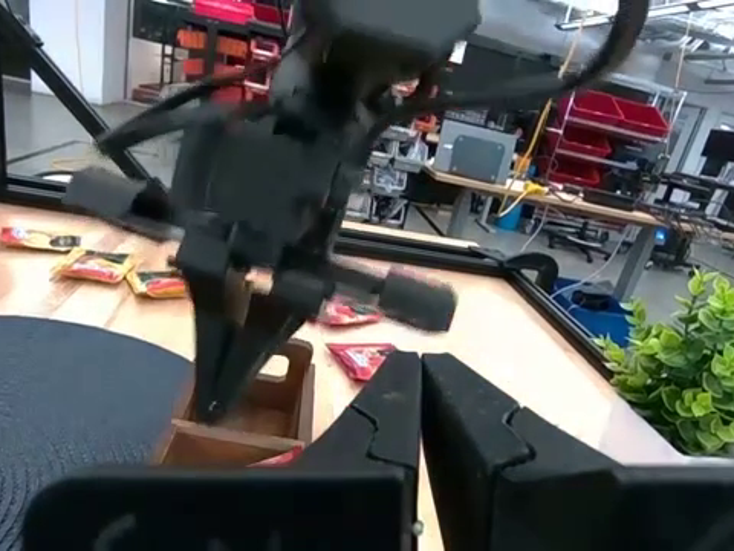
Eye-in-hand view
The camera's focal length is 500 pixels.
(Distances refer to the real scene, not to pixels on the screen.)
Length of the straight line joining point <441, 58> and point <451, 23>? 13 mm
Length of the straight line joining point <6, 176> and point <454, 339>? 603 mm
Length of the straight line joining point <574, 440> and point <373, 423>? 27 mm
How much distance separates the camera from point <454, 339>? 533 mm
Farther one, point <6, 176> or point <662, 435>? point <6, 176>
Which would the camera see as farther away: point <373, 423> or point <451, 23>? point <451, 23>
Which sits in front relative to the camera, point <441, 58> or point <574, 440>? point <574, 440>
